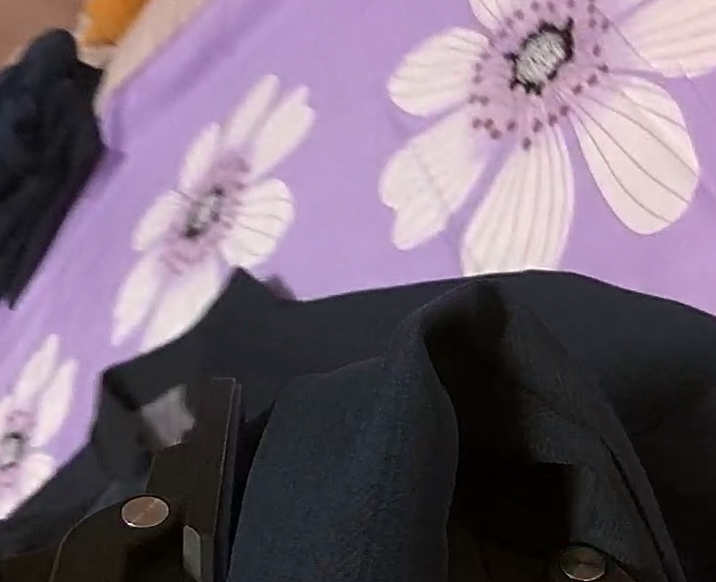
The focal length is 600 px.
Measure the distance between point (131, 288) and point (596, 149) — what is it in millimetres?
395

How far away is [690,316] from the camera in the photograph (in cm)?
17.8

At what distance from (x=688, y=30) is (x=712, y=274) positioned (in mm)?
121

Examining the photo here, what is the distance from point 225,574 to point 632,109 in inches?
9.44

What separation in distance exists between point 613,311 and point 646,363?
0.03 meters

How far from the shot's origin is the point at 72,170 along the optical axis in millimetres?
627

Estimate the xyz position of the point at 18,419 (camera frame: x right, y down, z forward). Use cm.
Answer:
(-34.6, 14.1, 53.9)

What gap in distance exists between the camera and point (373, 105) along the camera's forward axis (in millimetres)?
375

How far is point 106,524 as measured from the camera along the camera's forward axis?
0.08 m

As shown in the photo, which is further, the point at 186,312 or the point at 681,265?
the point at 186,312

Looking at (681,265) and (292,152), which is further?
(292,152)

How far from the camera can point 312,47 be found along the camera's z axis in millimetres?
471

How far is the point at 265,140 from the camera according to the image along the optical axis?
44.9 cm

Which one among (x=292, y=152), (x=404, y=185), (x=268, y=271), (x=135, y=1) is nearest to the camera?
(x=404, y=185)

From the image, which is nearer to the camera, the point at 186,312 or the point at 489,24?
the point at 489,24

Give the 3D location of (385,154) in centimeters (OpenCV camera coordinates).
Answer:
(1.7, -7.9, 34.2)

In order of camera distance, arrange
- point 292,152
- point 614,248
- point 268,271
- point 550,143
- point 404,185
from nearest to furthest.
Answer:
point 614,248, point 550,143, point 404,185, point 268,271, point 292,152

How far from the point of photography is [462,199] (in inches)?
11.21

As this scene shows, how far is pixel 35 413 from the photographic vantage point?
0.52 metres

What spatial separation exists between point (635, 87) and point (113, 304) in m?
0.44

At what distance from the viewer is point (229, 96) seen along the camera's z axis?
1.763 feet

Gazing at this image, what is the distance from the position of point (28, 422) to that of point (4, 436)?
0.212ft

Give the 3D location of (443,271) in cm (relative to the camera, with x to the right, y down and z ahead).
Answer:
(4.0, -0.9, 27.3)
